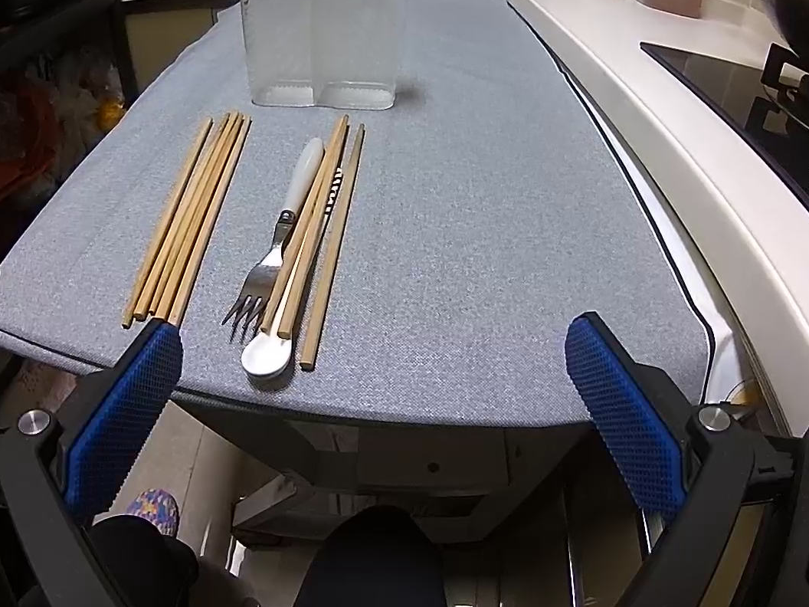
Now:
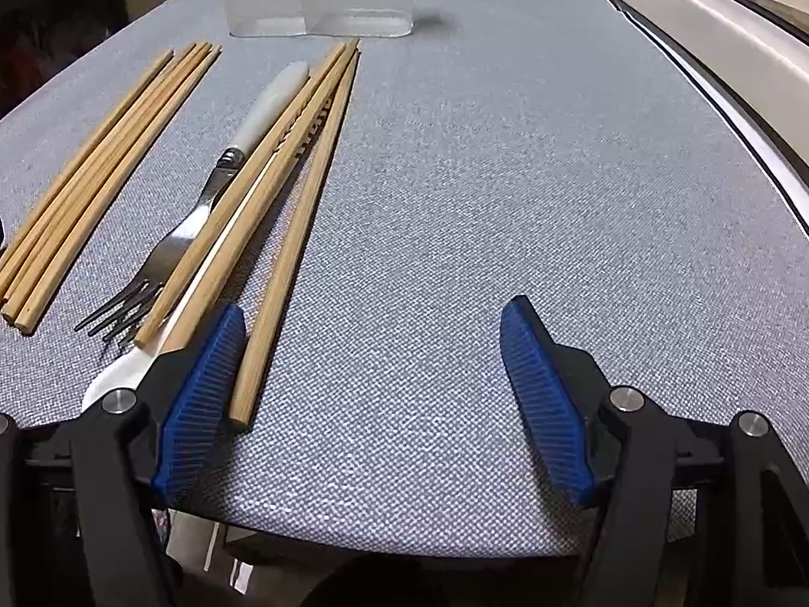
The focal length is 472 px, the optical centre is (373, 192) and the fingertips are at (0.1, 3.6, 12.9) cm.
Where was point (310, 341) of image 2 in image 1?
[350, 322]
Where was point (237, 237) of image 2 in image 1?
[302, 268]
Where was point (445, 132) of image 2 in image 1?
[418, 194]
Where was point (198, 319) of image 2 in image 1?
[294, 315]
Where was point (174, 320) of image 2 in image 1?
[279, 316]
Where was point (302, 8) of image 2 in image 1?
[310, 84]
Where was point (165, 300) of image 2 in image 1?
[272, 306]
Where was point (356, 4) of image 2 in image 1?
[351, 77]
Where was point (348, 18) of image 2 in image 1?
[345, 90]
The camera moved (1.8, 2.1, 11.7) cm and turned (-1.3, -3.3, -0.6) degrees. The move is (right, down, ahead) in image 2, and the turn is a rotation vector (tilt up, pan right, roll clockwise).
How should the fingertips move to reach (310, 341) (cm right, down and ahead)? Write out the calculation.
Same point in image 1: (350, 322)
Lens distortion: small
Corrected for the turn = (350, 322) rotated by (1.3, 3.3, 0.6) degrees = (376, 310)
Shift in x = 376 − 310 = 66 px
Pixels from centre = 376 − 373 = 3 px
Depth = (focal length × move right − pixels from centre × move ahead) / shift = (472 × 1.8 − 3 × 11.7) / 66 = (849.6 − 35.1) / 66 = 814.5 / 66 = 12.3 cm
Right of the camera ≈ -1.7 cm
Down from the camera ≈ 4.1 cm
Offset = (right, down, depth) − fingertips = (-1.7, 4.1, 12.3) − (0.1, 3.6, 12.9) = (-1.8, 0.5, -0.6) cm
Between the fingers? yes
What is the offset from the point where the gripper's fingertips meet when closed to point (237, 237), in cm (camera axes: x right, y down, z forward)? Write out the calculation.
Same point in image 1: (302, 268)
Lens distortion: small
Corrected for the turn = (302, 268) rotated by (1.3, 3.3, 0.6) degrees = (329, 256)
Shift in x = 329 − 237 = 92 px
Pixels from centre = 329 − 373 = -44 px
Depth = (focal length × move right − pixels from centre × move ahead) / shift = (472 × 1.8 − (-44) × 11.7) / 92 = (849.6 − (-514.8)) / 92 = 1364.4 / 92 = 14.8 cm
Right of the camera ≈ -4.4 cm
Down from the camera ≈ 1.5 cm
Offset = (right, down, depth) − fingertips = (-4.4, 1.5, 14.8) − (0.1, 3.6, 12.9) = (-4.5, -2.1, 1.9) cm
Between the fingers? no
